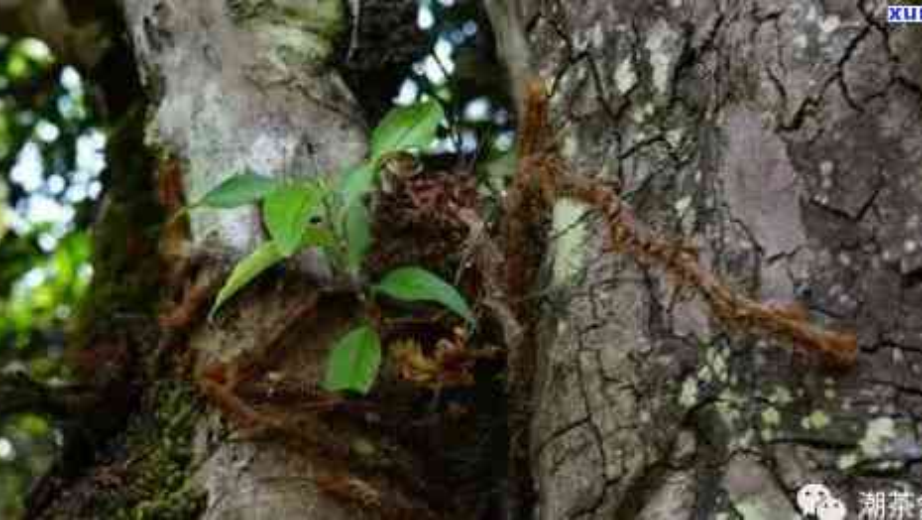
is the exposed root at pixel column 671, row 251 over 3 cm wide
No
Determine the length of the green leaf at pixel column 423, row 290. I need it in cm. Use a full sentence.
The span of the green leaf at pixel column 423, row 290 along its longest direction is 6 cm.
The exposed root at pixel column 671, row 251 to the small plant sprout at pixel column 340, row 239, how far, in cm? Use a full sentence.
From the exposed root at pixel column 671, row 251 to the small plant sprout at pixel column 340, row 239 it is 22 cm.
What's the small plant sprout's width, in cm? Tell me briefly.
The small plant sprout measures 17 cm across.
